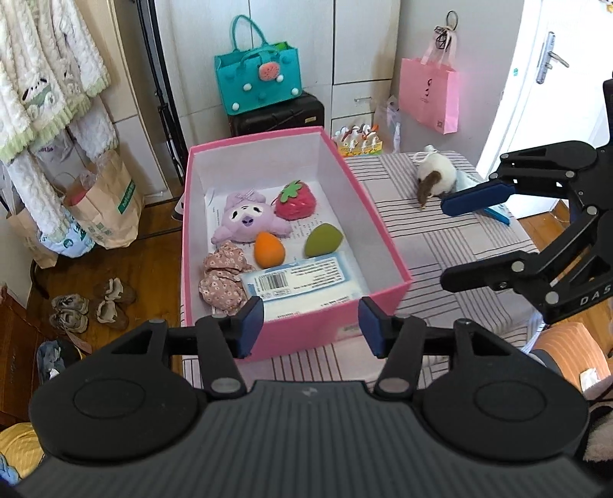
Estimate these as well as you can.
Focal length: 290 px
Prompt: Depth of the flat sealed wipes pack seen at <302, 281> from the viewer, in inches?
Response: 13.2in

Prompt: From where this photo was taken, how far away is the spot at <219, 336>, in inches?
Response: 3.6in

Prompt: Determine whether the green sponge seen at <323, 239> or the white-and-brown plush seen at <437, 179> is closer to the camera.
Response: the green sponge

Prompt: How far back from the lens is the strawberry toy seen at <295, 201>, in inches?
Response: 16.3in

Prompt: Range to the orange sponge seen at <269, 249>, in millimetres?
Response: 359mm

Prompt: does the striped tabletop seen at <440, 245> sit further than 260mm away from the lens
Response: yes

